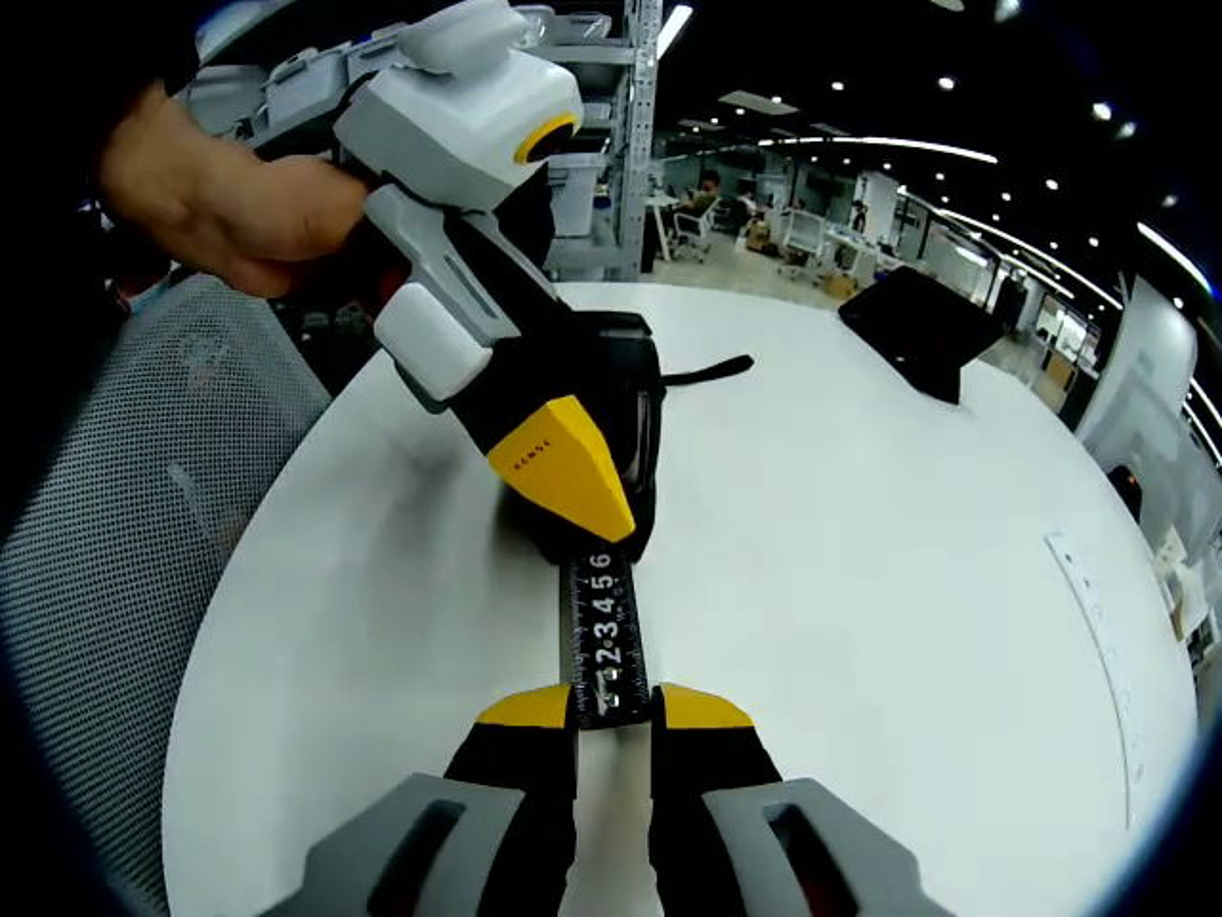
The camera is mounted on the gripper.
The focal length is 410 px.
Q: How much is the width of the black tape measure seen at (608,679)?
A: Around 0.023 meters
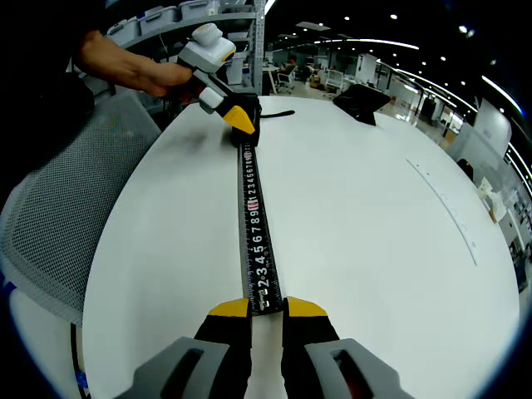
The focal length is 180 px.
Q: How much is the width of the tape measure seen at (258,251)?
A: Around 0.024 meters
